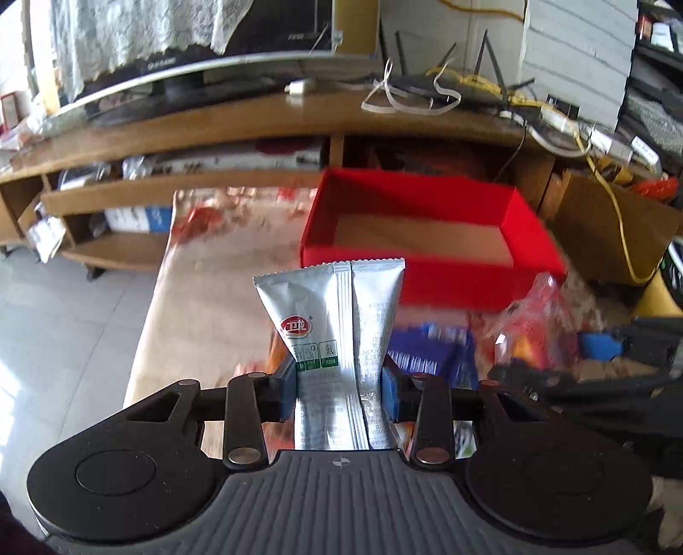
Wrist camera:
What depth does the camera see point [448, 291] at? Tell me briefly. 31.4 centimeters, roughly.
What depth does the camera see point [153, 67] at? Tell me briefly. 49.0 centimeters, roughly.
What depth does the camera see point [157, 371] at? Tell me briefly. 27.0 centimeters, roughly.
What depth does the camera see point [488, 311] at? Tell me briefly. 33.0 centimeters, roughly.
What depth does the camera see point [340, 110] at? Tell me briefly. 44.7 centimeters, roughly.
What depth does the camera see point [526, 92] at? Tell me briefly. 60.2 centimeters, roughly.
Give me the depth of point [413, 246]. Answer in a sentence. Its depth is about 41.0 centimeters.
